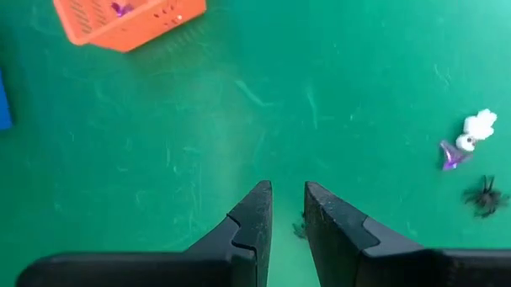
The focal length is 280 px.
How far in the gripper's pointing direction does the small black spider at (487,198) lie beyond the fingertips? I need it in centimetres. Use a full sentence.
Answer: Projected onto the approach axis, the distance from the fingertips to the small black spider at (487,198) comes to 9.8 cm.
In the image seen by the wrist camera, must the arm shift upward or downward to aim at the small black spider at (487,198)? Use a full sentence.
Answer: To point straight at the small black spider at (487,198), the robot's hand shifts in its camera picture down.
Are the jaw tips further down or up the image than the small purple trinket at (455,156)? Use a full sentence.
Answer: In the image, the jaw tips appear further down.
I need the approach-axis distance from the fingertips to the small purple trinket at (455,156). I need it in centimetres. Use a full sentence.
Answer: Counting only the direction the gripper points, the small purple trinket at (455,156) is ahead of the jaw tips by 11.3 cm.
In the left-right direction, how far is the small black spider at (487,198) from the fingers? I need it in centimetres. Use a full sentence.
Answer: The lateral offset of the small black spider at (487,198) from the gripper fingertips is 16.8 cm to the right.
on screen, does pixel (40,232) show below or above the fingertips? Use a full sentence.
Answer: Pixel (40,232) appears below the fingertips in the picture.
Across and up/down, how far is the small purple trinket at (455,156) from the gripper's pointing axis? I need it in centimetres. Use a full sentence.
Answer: Move the gripper 14.4 cm to the right and 2.7 cm down.
